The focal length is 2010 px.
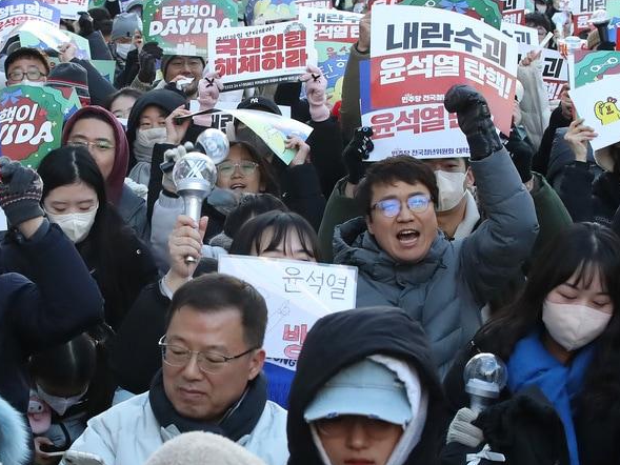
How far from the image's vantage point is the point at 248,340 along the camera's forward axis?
15.6 ft

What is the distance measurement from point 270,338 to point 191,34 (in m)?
7.88

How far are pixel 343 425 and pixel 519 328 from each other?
4.75 feet

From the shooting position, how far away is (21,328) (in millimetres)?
6050

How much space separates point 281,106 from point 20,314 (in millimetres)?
4834

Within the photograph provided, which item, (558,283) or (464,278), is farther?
(464,278)

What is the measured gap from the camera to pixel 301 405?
407 centimetres

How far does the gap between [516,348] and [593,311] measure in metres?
0.23

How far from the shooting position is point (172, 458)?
133 inches

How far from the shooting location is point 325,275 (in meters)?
5.93

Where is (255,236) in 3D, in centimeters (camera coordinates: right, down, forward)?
(-17, 1, 635)

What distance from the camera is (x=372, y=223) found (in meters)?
6.35

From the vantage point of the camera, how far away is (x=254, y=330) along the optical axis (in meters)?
4.79

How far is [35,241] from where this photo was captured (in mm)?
6190

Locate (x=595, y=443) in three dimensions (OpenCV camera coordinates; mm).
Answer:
(743, 550, 5232)

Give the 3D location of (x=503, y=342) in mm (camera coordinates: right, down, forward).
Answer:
(518, 294, 5378)

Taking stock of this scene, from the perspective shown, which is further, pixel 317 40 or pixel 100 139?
pixel 317 40

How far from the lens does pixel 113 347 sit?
6.69m

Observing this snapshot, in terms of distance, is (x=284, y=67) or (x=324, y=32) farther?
(x=324, y=32)

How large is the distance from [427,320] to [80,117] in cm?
244

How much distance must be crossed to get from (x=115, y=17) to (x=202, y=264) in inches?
570

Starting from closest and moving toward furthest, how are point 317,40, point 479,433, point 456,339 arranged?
point 479,433
point 456,339
point 317,40

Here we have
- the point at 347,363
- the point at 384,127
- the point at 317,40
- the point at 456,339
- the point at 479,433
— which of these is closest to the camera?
the point at 347,363
